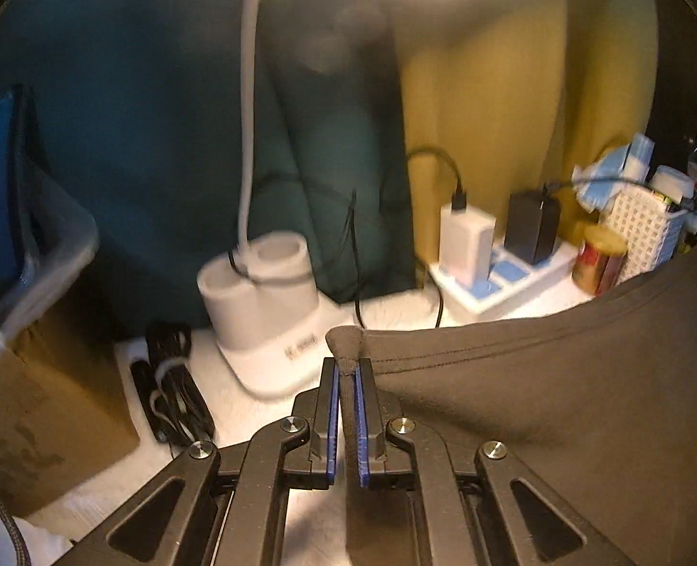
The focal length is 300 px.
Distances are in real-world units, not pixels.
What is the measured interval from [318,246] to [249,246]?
0.058 meters

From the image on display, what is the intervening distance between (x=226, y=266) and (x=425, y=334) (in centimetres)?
15.0

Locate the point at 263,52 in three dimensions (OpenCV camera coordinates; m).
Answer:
(-0.050, -0.137, 0.129)

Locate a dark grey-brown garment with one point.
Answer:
(564, 397)

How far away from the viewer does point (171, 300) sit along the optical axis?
0.224 metres

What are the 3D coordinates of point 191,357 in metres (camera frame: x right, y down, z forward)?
(-0.140, 0.066, 0.230)

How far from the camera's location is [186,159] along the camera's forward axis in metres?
0.159

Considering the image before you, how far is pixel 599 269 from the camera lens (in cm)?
22.1

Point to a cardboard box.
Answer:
(38, 406)

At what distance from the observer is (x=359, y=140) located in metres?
0.197

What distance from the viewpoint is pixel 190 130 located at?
0.483 ft

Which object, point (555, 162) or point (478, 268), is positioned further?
point (555, 162)

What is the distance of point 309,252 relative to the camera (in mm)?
247

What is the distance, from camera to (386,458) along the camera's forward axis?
0.215 feet

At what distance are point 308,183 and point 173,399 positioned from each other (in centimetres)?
18.4

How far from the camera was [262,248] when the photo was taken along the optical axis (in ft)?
0.716

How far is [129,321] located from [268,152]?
0.662 feet

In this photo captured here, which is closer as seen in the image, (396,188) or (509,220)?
(396,188)
